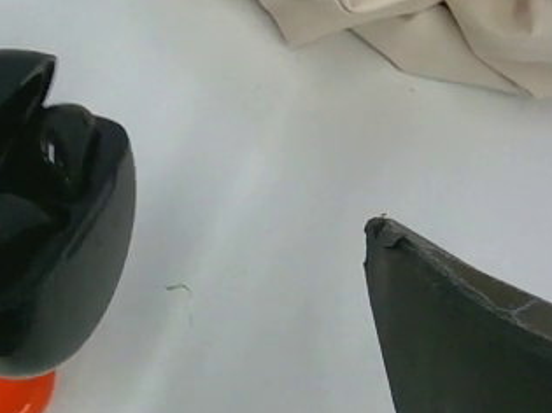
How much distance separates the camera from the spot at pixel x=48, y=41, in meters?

0.266 m

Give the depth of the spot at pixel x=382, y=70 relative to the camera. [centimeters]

33.6 cm

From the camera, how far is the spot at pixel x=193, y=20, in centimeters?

29.8 cm

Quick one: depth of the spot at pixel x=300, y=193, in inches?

11.8 in

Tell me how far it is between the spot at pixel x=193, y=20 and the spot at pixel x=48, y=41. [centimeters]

6.6 cm

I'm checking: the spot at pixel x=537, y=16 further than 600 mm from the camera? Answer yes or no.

No

